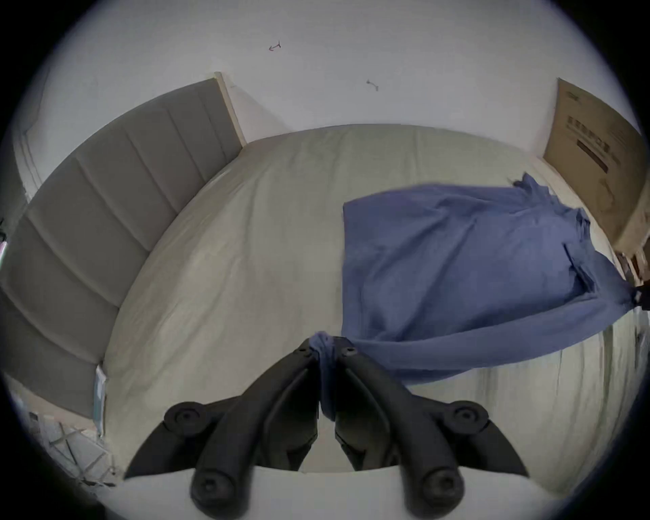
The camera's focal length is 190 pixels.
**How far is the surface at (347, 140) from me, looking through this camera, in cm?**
About 49.7 cm.

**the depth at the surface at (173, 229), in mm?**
Its depth is about 382 mm.

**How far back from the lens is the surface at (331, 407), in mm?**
Close to 87 mm.

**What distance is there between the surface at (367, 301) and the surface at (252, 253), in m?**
About 0.178 m, straight-line.

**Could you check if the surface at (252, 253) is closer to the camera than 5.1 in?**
No

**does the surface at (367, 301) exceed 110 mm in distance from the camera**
Yes

